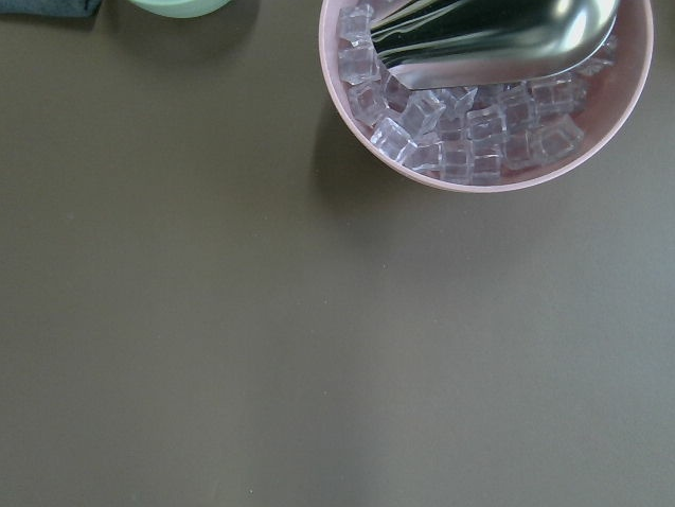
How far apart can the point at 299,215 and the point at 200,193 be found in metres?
0.08

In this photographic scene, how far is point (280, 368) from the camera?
38.4cm

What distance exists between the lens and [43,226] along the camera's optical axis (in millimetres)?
410

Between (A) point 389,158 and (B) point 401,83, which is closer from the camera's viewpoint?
(A) point 389,158

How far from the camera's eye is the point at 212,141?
0.40 meters

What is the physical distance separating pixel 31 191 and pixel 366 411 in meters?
0.33

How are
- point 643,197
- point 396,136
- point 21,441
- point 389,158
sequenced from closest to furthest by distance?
point 389,158
point 396,136
point 643,197
point 21,441

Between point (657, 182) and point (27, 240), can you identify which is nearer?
point (657, 182)

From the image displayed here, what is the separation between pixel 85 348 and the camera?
0.40m

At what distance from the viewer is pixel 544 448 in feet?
1.19

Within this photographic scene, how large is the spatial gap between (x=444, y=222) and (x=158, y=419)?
0.27 metres

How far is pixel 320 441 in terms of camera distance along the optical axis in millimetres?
377

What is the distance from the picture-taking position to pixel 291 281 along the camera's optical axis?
0.39 meters

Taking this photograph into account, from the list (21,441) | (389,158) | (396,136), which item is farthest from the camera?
(21,441)

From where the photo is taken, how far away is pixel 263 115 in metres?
0.40

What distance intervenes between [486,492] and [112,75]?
17.69 inches

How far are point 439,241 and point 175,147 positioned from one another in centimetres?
22.9

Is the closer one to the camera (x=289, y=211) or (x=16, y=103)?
(x=289, y=211)

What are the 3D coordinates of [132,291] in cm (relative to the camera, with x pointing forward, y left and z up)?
(39.9, 16.6, -3.1)

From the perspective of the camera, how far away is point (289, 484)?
376mm

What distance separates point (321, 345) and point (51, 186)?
26.4 cm

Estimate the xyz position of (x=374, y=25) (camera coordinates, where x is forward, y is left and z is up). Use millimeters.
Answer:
(319, -24, 148)

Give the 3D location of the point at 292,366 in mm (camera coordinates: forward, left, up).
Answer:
(383, 35, -88)
